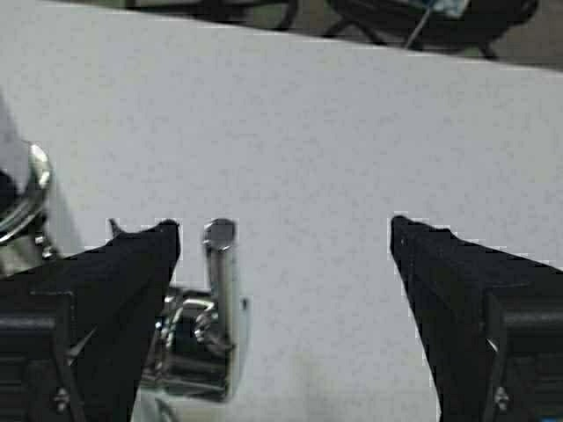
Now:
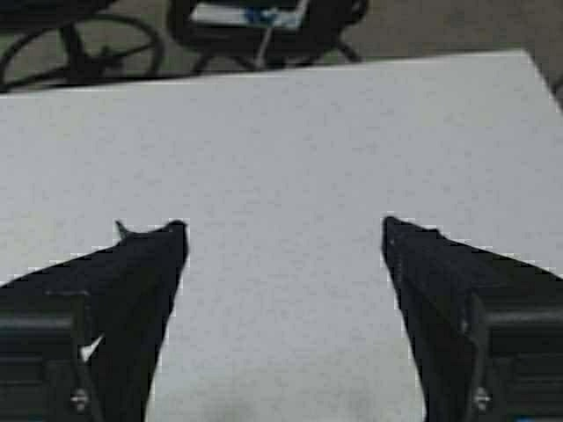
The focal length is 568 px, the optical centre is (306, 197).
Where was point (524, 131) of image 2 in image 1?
out of view
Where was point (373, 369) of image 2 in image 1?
out of view
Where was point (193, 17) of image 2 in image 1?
out of view
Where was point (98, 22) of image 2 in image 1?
out of view
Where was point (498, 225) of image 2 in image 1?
out of view
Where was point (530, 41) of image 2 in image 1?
out of view
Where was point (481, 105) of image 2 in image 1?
out of view
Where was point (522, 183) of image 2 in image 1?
out of view
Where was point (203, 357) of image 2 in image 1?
[347, 359]
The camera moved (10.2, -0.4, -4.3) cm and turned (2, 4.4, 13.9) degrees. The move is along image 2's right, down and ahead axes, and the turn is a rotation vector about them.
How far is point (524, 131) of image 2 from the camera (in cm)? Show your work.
Match in image 1: out of view, so can't triangulate
Estimated depth: about 55.1 cm
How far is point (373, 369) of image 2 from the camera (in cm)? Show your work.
Match in image 1: out of view, so can't triangulate
Estimated depth: about 40.9 cm
